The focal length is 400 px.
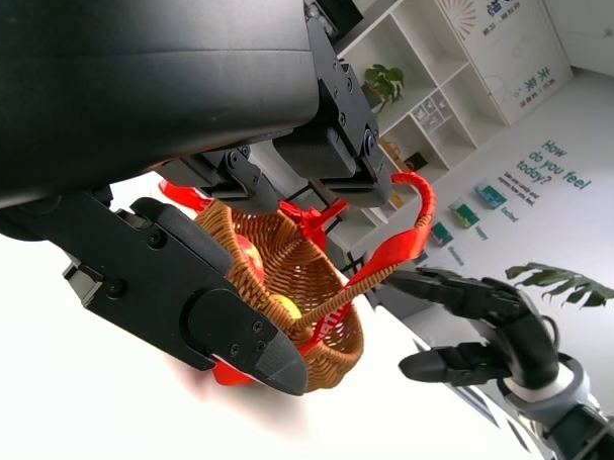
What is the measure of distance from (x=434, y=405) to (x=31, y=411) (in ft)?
2.17

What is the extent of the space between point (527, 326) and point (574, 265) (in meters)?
2.88

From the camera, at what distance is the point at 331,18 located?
333.0 centimetres

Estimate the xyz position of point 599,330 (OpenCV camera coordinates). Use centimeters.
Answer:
(175.6, 60.2, 236.2)

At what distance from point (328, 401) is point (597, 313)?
266.2cm

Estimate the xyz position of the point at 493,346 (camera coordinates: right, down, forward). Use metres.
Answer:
(0.161, 0.101, 0.343)

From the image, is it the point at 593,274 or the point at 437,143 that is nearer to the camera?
the point at 593,274

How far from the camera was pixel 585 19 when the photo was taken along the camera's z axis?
9.955 feet

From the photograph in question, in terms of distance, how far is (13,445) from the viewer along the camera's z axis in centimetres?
19.2

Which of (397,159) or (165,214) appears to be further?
(397,159)

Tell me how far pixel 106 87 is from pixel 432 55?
412.5 centimetres

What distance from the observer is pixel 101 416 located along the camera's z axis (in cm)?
23.5

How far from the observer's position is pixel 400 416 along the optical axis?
563 mm

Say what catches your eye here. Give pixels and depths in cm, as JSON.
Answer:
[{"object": "basket", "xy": [288, 276], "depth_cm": 43.0}]

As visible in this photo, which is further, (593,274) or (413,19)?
(413,19)

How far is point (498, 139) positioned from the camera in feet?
12.65

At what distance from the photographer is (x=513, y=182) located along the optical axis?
3.44 metres

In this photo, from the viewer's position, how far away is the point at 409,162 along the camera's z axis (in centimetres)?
428.4
